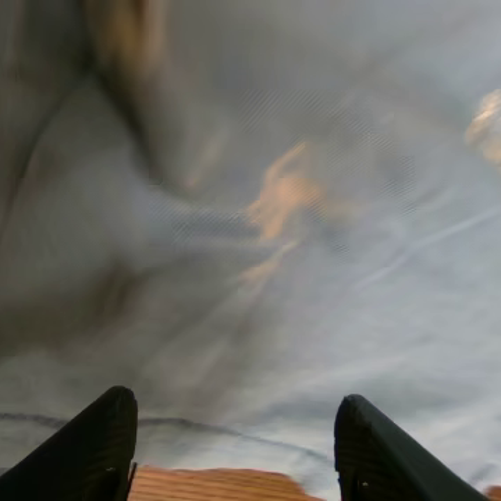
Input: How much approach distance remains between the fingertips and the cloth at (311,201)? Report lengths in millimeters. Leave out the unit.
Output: 46
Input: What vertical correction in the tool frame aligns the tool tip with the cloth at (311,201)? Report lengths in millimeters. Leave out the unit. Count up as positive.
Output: 30
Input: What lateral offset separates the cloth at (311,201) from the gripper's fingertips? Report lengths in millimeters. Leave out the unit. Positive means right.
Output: 20
